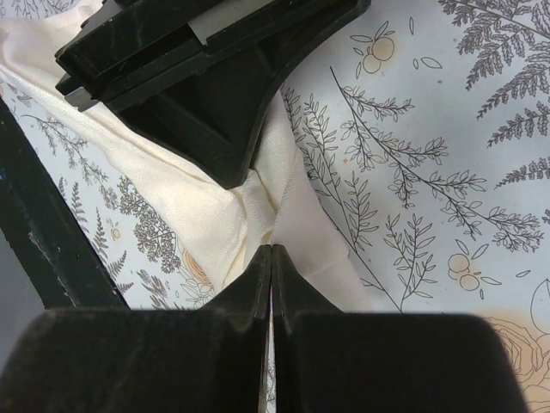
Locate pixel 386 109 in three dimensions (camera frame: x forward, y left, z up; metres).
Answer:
(0.157, -0.052, 0.047)

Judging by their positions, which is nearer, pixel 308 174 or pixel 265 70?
pixel 265 70

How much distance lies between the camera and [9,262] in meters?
0.373

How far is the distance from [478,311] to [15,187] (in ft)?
1.302

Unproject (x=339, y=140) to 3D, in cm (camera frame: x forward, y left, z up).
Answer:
(17.0, -3.2, 3.5)

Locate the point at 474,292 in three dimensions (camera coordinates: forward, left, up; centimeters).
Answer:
(15.8, -9.5, -3.9)

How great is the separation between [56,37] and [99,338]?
261mm

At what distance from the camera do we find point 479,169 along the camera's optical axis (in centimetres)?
14.6

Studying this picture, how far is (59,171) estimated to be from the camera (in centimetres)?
28.7

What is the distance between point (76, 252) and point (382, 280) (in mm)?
271

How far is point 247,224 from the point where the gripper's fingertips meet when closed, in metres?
0.037

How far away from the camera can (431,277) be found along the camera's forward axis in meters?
0.166

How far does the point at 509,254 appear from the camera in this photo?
14.8 centimetres

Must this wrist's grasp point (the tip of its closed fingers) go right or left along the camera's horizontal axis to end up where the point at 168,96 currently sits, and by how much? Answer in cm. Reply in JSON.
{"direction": "left", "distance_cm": 4.1}

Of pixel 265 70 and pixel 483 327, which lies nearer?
pixel 483 327

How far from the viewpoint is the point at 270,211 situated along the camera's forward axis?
17.6 cm

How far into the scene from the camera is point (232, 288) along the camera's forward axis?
0.308 ft

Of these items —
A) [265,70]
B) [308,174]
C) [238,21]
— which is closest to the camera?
[238,21]

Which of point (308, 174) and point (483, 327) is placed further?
point (308, 174)

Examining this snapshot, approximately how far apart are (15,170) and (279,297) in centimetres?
34.6

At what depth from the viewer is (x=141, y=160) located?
19.7cm

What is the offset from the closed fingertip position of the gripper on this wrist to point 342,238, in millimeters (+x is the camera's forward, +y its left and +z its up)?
(30, -37, 4)

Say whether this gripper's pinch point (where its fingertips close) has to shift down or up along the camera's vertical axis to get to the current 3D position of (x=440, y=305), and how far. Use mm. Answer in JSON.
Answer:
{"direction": "down", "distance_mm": 28}

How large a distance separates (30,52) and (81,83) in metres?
0.173

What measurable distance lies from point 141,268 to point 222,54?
0.209 meters

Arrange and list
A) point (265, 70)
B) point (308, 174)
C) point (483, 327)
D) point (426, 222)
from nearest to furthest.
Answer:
point (483, 327)
point (265, 70)
point (426, 222)
point (308, 174)

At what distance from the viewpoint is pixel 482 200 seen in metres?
0.148
